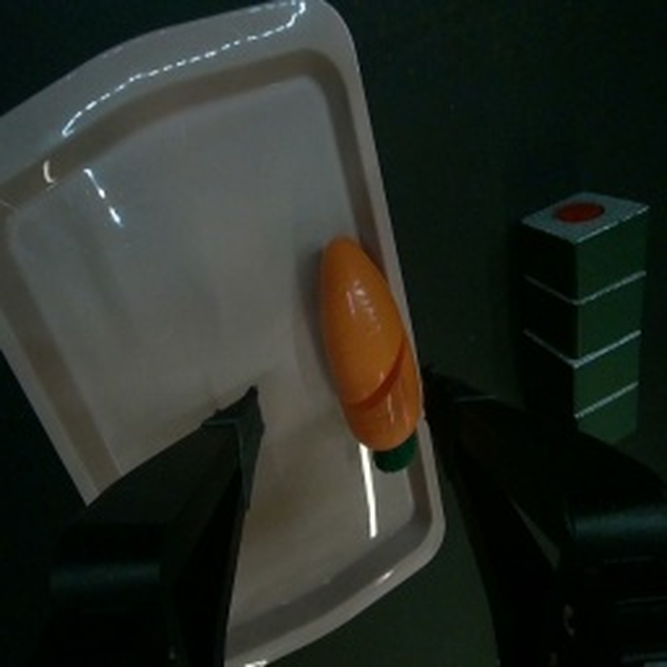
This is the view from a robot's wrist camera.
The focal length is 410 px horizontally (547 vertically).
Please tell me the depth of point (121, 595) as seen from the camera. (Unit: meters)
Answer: 0.069 m.
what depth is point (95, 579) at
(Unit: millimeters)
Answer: 69 mm.
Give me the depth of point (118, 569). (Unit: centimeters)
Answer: 6.9 cm.
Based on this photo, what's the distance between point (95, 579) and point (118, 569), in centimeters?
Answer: 0.4 cm.
